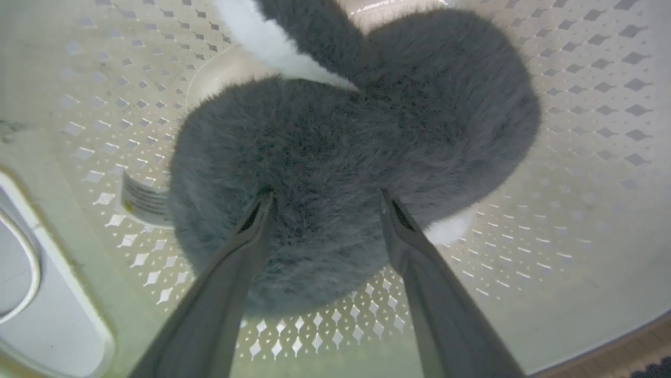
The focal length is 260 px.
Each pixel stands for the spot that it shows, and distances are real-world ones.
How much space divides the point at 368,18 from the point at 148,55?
15.7cm

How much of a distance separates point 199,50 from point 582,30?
240 mm

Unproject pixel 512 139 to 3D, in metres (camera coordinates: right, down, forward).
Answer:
(0.097, -0.023, 0.134)

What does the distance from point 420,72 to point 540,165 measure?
12.2 cm

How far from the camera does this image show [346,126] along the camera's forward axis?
0.118 m

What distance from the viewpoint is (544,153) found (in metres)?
0.174

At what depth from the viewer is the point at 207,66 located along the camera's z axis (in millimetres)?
196

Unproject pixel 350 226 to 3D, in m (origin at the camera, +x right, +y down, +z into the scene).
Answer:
(0.009, 0.020, 0.119)

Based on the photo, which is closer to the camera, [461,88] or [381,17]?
[461,88]

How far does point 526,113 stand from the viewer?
0.132 m

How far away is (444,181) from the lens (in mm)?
133

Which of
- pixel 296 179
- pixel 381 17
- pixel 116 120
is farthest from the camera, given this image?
pixel 381 17

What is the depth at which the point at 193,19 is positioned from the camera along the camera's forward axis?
15.8 centimetres

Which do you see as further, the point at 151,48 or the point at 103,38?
the point at 151,48

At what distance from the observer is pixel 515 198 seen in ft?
0.590

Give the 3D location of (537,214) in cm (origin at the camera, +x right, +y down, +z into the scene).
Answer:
(13.7, 2.1, 16.5)

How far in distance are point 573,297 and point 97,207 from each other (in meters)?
0.245

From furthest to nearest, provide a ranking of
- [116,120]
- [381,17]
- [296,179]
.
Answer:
[381,17] → [116,120] → [296,179]

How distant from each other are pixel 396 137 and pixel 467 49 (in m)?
0.061

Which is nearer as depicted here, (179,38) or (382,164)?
(382,164)

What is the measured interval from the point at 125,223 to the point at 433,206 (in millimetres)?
165

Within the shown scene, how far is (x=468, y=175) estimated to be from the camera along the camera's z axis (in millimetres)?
136

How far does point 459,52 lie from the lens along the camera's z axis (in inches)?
5.06
